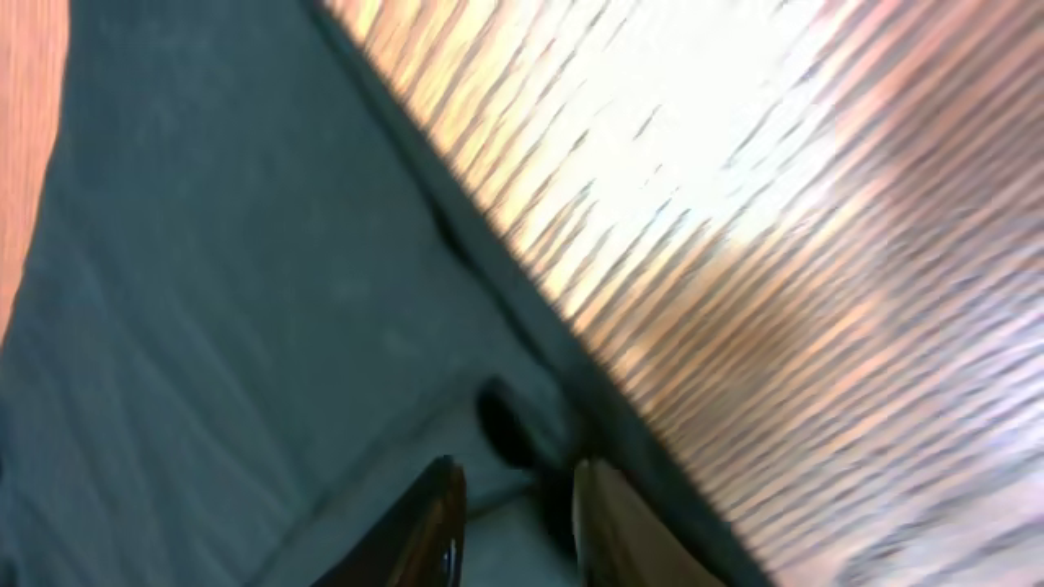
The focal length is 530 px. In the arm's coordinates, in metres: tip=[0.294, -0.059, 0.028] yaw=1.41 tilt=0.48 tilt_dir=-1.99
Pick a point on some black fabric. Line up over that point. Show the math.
Black fabric: pixel (278, 304)
Going straight down, the gripper lands at: (588, 393)
Error right in the picture ≈ -0.109 m
Error up in the picture ≈ 0.005 m
Picture right, in the arm's axes = (cos(yaw), sin(yaw)) = (cos(1.41), sin(1.41)) = (0.160, 0.987)
Picture up, in the arm's axes = (-sin(yaw), cos(yaw)) = (-0.987, 0.160)
Move = error right * picture right + error up * picture up = -0.109 * (0.160, 0.987) + 0.005 * (-0.987, 0.160) = (-0.022, -0.107) m
New position = tip + move = (0.294, -0.059) + (-0.022, -0.107) = (0.272, -0.166) m
Distance to move = sqrt((-0.022)^2 + (-0.107)^2) = 0.109 m
Lined up before moving (within 0.02 m)? 0.109 >= 0.02, so no
